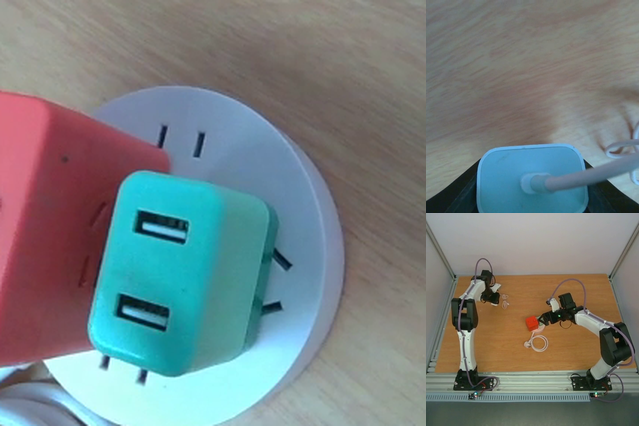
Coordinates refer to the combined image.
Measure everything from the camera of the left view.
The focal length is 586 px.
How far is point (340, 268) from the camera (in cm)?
16.9
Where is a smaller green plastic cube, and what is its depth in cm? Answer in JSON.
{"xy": [180, 272], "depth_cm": 11.8}
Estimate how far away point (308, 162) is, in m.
0.169
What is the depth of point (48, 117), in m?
0.123
